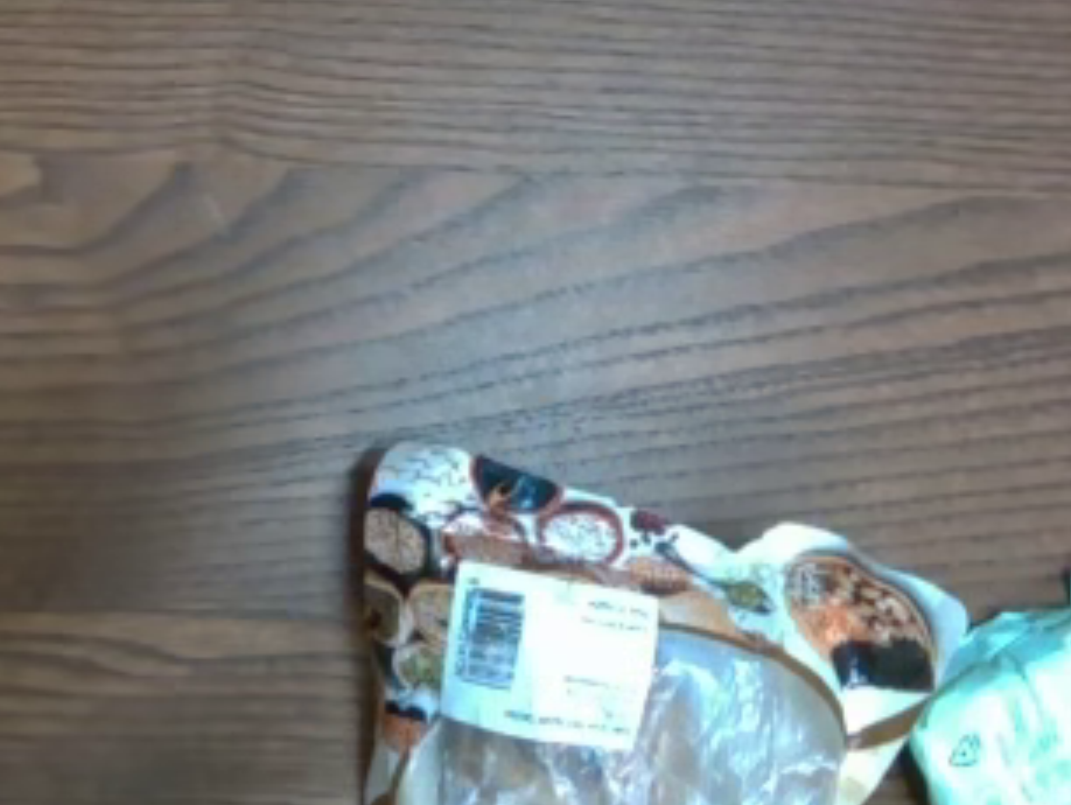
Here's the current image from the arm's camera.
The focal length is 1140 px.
Query: Width of the white barcode label at column 551, row 638 please.
1. 4.9 inches
2. 1.9 inches
3. 7.8 inches
4. 3.0 inches
Result: 2
Query: So how far away from us is the white barcode label at column 551, row 638 in this picture?
1. 17.9 inches
2. 6.3 inches
3. 10.6 inches
4. 3.8 inches
Result: 3
